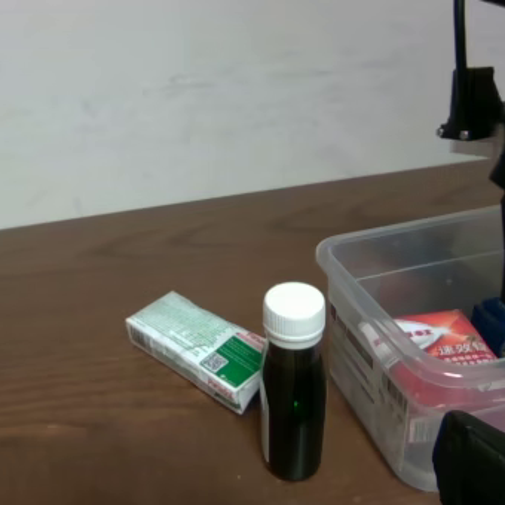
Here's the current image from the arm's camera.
| forward distance from the gripper tips along the gripper's pointing direction to the container at column 413, row 268 (millimetres) | 227 |
| the container at column 413, row 268 lateral position vs fingertips (millimetres) | right: 151 |
| the white cap side relative to gripper (left/right) | right |
| axial distance tip to the white cap (millimetres) | 128 |
